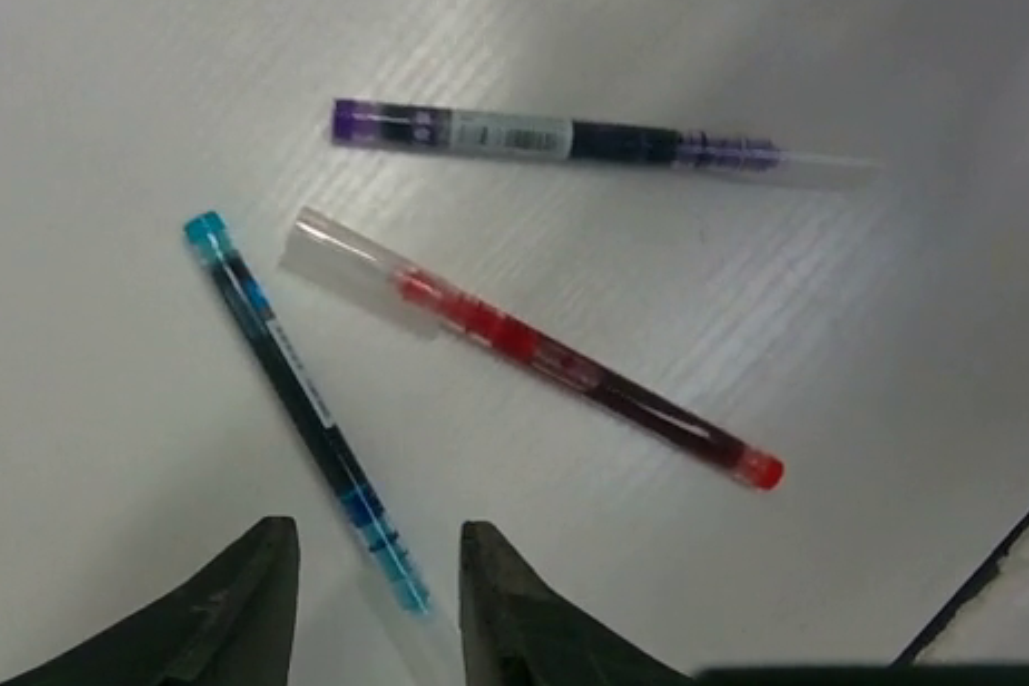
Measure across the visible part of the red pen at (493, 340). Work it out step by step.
Actual size ≈ 14.1 cm
Edge pixels: (291, 234), (772, 487)
Apparent size = √((772 − 291)² + (487 − 234)²) = 543 px
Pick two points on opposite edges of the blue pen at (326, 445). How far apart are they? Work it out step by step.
Actual size ≈ 11.3 cm
Edge pixels: (198, 219), (425, 618)
Apparent size = √((425 − 198)² + (618 − 219)²) = 459 px
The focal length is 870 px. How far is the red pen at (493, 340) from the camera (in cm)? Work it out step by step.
Distance from the camera = focal length × actual size ÷ apparent size = 870 × 14.1 ÷ 543 = 22.6 cm
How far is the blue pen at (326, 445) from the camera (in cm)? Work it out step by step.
Distance from the camera = focal length × actual size ÷ apparent size = 870 × 11.3 ÷ 459 = 21.4 cm
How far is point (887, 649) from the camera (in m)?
0.243
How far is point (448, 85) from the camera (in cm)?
21.3
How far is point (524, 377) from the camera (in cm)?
22.3
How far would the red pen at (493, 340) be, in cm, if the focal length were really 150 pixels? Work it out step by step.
Distance from the camera = focal length × actual size ÷ apparent size = 150 × 14.1 ÷ 543 = 3.9 cm
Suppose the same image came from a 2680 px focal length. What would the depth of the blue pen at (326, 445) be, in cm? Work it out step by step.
Distance from the camera = focal length × actual size ÷ apparent size = 2680 × 11.3 ÷ 459 = 66.0 cm
